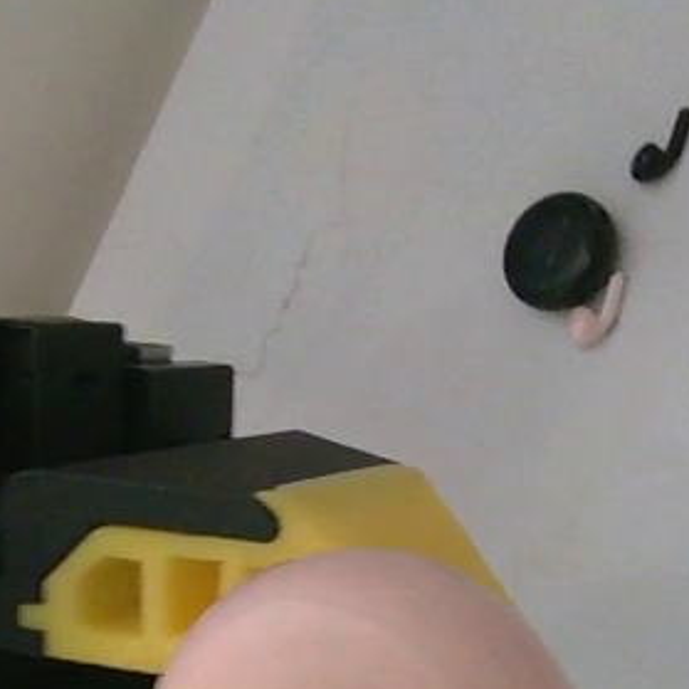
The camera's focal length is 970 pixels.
Could you tell me the width of the round black disc near (564, 238) (cm)?
4.6
Now find how far the round black disc near (564, 238) is from the black earbud near (650, 164). Answer in cm.
4.3
